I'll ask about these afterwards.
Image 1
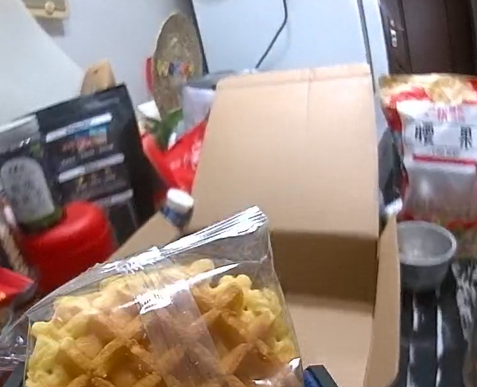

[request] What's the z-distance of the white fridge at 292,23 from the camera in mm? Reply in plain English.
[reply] The depth is 1009mm.
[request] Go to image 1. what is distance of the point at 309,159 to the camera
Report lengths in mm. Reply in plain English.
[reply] Maybe 476mm.
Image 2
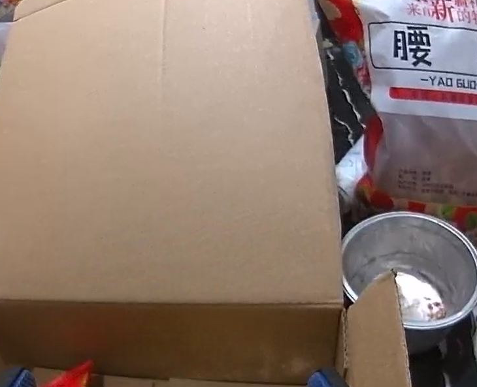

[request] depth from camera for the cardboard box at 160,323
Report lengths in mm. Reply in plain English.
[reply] Depth: 203mm.
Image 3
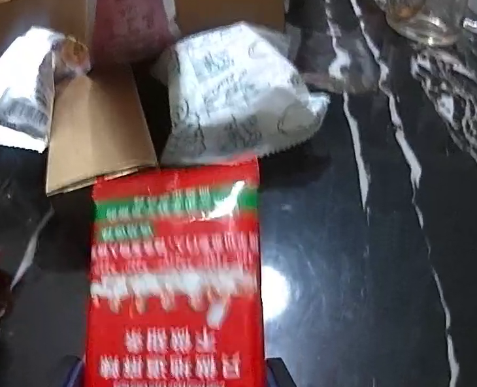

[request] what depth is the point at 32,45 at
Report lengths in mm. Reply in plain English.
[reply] 178mm.
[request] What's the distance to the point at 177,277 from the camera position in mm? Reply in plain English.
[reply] Looks like 115mm.
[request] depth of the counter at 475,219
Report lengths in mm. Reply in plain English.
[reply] I'd estimate 170mm.
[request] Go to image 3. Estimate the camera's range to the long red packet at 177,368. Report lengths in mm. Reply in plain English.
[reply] Approximately 99mm.
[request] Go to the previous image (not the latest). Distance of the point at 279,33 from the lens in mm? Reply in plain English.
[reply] Its depth is about 218mm.
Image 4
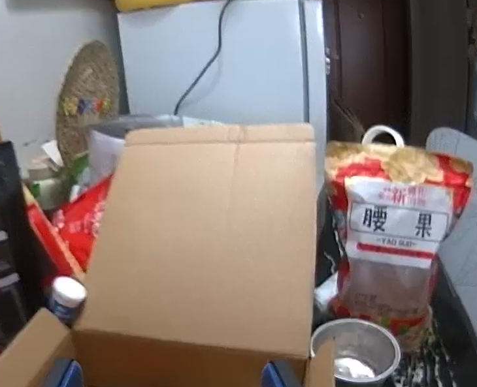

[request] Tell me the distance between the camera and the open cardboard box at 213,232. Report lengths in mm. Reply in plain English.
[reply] Somewhere near 398mm.
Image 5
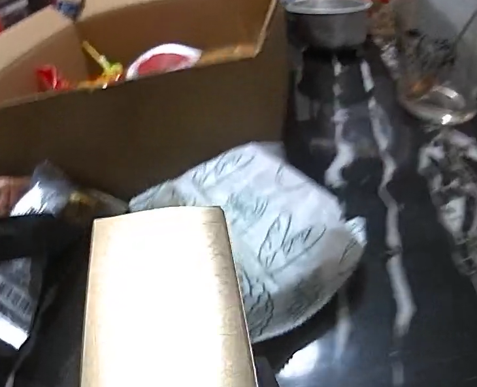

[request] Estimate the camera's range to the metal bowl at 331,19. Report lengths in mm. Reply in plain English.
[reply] Estimated at 396mm.
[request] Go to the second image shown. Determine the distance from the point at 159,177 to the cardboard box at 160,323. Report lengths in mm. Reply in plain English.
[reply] Estimated: 78mm.
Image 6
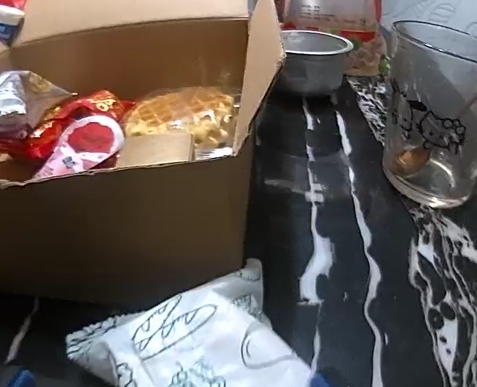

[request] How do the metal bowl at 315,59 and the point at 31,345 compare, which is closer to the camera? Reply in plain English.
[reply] The point at 31,345 is in front.
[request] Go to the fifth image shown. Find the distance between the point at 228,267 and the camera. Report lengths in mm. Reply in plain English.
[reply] Looks like 117mm.
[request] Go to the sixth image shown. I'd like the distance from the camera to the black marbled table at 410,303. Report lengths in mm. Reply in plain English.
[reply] Close to 195mm.
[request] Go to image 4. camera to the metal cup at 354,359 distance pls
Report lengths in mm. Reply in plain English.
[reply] Roughly 421mm.
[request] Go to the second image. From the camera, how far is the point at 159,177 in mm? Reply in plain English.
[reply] Roughly 211mm from the viewpoint.
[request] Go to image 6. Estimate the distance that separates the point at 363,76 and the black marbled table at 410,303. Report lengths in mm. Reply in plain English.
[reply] Straight line: 335mm.
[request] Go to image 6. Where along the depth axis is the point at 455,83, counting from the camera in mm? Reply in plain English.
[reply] The camera is 200mm from the point at 455,83.
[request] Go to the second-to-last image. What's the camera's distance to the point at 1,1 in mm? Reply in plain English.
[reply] About 399mm from the camera.
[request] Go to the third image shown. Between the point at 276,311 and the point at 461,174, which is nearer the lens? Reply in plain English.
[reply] the point at 276,311
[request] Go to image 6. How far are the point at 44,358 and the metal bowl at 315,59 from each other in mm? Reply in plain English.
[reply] It comes to 322mm.
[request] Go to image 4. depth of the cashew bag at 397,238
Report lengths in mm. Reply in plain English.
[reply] Estimated at 409mm.
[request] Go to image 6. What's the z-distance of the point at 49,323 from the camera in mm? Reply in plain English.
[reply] I'd say 185mm.
